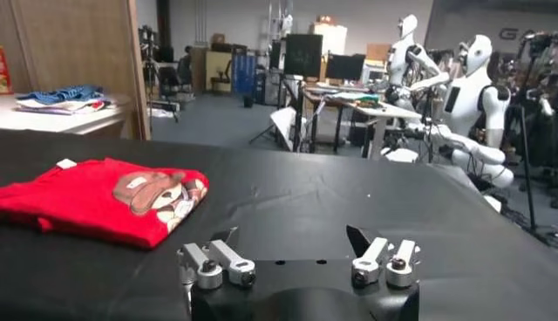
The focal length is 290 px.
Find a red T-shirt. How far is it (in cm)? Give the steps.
Location: (111, 200)
Endpoints: (6, 186), (189, 212)
Size in pixels = sqrt((189 - 6)^2 + (212 - 186)^2) = 185 px
True size ≈ 27.8 cm
Depth = focal length * true size / size in pixels = 290 * 27.8 / 185 = 43.6 cm
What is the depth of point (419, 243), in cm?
44.2
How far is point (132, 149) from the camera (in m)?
0.73
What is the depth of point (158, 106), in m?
4.89
